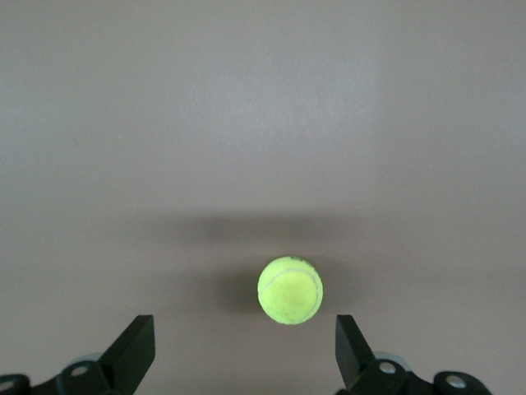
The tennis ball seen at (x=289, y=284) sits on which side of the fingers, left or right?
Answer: Right
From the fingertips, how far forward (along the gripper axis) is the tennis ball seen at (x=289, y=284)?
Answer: Roughly 0.137m
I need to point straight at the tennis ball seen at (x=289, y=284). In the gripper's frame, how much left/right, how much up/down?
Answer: 0.033m to the right and 0.029m down
